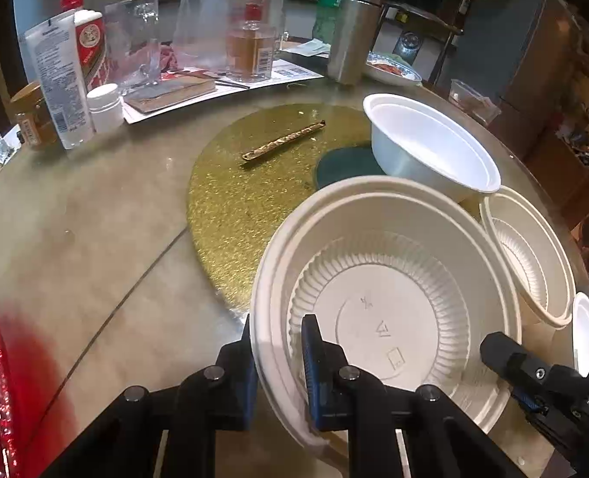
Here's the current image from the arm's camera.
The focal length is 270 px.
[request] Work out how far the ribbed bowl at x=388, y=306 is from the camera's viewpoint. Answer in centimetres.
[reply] 15.0 cm.
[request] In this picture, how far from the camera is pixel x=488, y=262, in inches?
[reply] 5.0 in.
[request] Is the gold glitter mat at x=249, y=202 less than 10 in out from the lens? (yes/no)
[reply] Yes.
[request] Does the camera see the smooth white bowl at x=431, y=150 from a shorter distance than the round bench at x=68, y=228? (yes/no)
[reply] No.
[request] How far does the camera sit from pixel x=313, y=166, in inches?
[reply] 9.3 in.
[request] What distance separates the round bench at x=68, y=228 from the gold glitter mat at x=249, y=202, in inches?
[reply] 6.8 in.
